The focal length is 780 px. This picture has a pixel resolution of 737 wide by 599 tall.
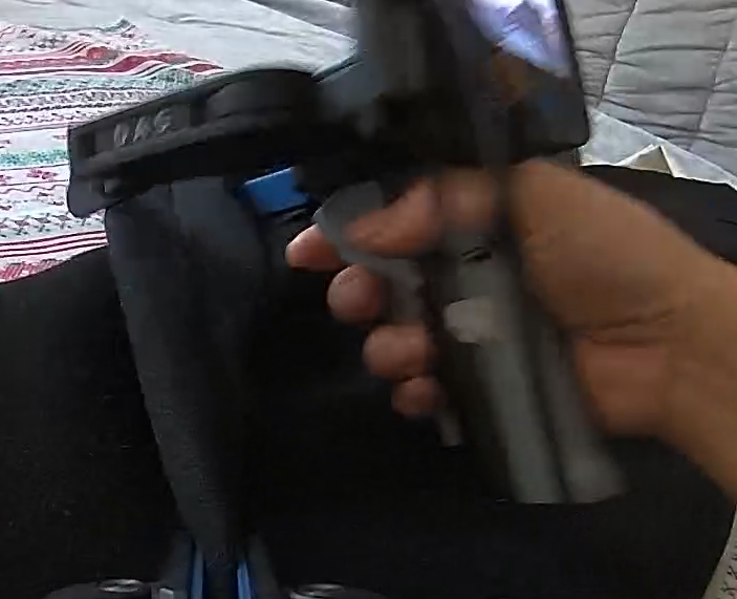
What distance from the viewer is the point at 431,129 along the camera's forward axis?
0.195 meters

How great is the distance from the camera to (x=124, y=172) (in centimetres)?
19.1

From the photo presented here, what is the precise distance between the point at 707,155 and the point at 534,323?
847 mm

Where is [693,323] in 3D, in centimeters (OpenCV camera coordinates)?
(8.7, 0.5, 19.6)

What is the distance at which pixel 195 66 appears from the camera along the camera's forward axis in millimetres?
592

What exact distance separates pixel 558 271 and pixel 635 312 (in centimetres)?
2.4

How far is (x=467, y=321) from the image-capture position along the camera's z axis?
0.664ft

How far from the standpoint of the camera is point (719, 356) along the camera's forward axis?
0.638ft

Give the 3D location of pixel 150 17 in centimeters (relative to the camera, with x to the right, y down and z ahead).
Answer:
(-20.2, -27.9, 70.8)

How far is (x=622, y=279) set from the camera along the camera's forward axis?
0.646 feet

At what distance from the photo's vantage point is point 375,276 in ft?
0.709

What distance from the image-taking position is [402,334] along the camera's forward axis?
8.37 inches

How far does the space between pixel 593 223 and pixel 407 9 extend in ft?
0.233

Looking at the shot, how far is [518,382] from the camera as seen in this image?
19.8cm

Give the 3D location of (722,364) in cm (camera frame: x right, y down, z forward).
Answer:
(9.6, 1.5, 19.4)

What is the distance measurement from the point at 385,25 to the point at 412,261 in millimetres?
62

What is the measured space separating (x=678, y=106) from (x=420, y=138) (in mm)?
863
